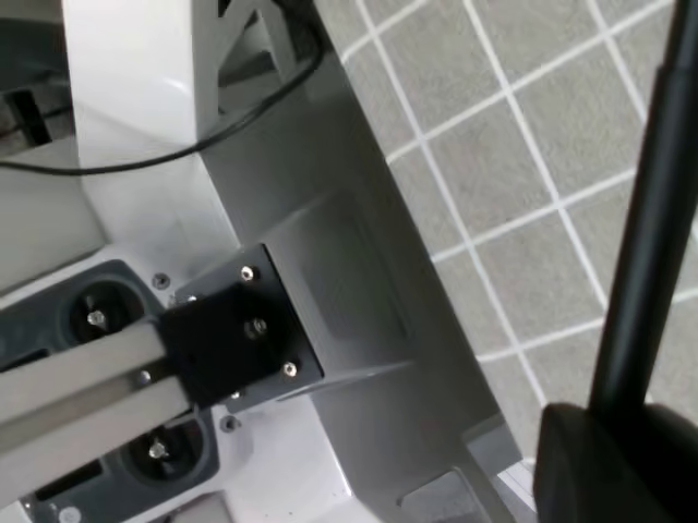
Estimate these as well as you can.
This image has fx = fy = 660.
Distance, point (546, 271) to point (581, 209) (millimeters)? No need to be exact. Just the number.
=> 33
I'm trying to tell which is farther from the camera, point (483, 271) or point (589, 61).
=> point (483, 271)
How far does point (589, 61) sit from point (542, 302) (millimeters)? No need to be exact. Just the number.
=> 109
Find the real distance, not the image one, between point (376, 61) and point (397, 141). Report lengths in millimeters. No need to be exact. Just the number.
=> 40
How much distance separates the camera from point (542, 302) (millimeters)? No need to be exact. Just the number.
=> 318
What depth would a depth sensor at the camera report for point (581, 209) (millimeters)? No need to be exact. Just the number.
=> 298
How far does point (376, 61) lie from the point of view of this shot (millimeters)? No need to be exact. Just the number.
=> 332
